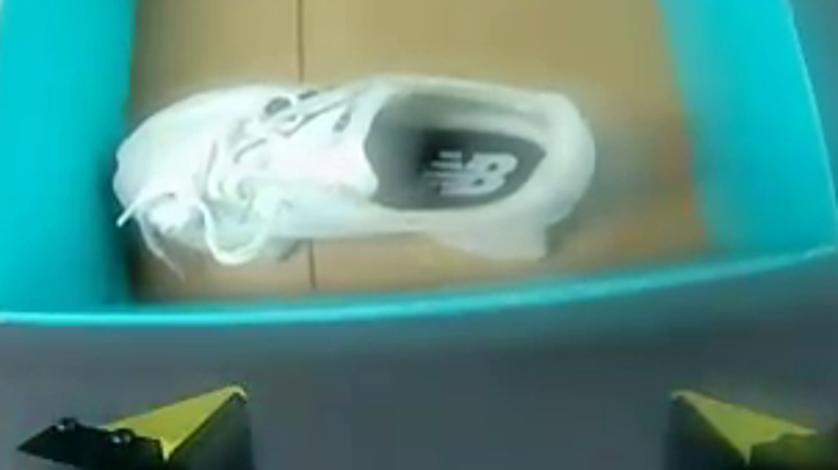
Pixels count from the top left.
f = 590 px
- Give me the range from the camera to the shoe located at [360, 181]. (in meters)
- 0.246 m
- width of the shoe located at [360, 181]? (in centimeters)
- 7.3 cm
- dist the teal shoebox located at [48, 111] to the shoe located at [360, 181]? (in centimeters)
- 21.1 cm
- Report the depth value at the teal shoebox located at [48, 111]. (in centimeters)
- 28.1 cm
